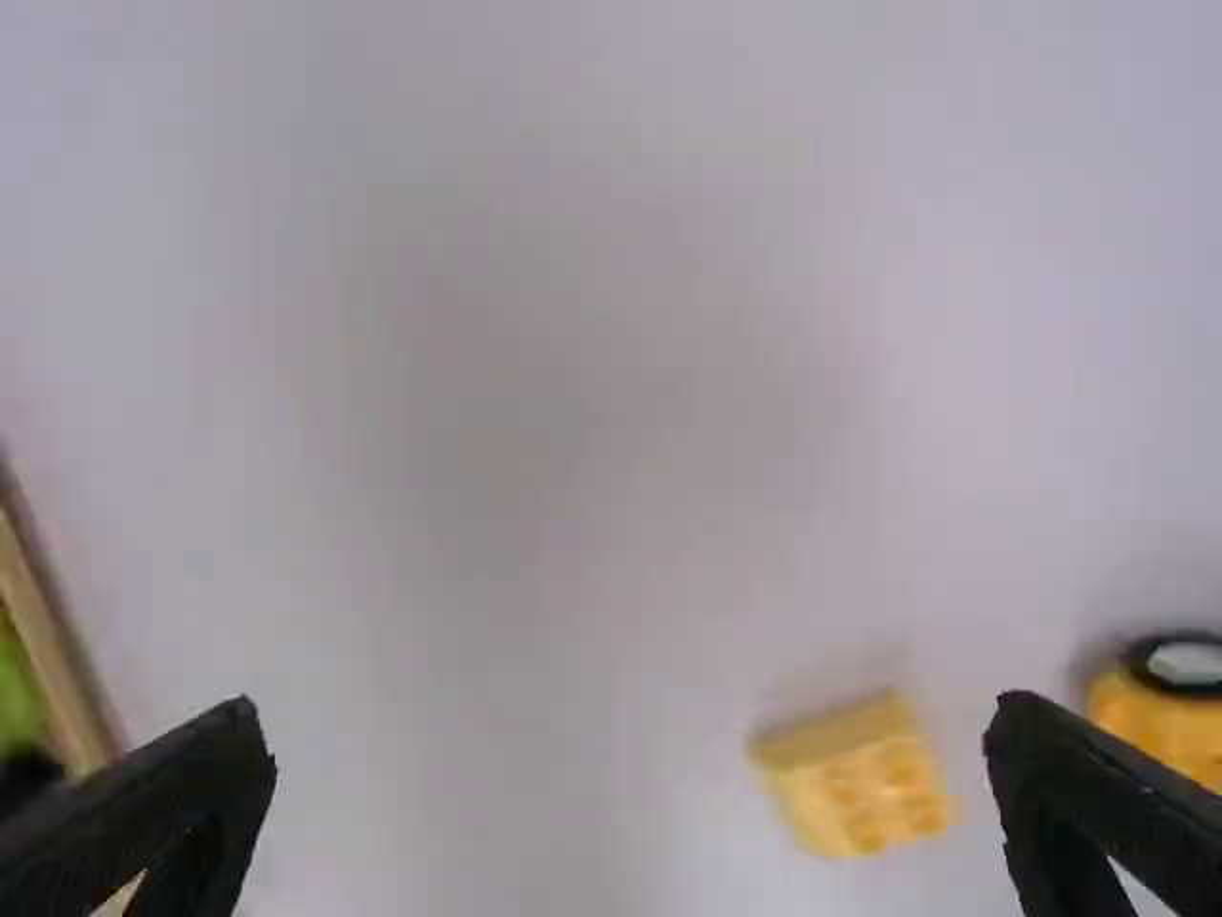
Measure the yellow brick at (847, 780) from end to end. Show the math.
Real span ≈ 4.6 cm
Endpoints: (776, 803), (932, 753)
Span in the image = √((932 − 776)² + (803 − 753)²) = 164 px
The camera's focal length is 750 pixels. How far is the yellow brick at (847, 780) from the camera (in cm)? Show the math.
Depth = focal length × real span ÷ span in the image = 750 × 4.6 ÷ 164 = 21.0 cm
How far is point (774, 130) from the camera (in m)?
0.178
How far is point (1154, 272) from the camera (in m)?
0.175
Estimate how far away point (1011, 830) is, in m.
0.090
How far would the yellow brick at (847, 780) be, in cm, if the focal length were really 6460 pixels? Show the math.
Depth = focal length × real span ÷ span in the image = 6460 × 4.6 ÷ 164 = 181.2 cm
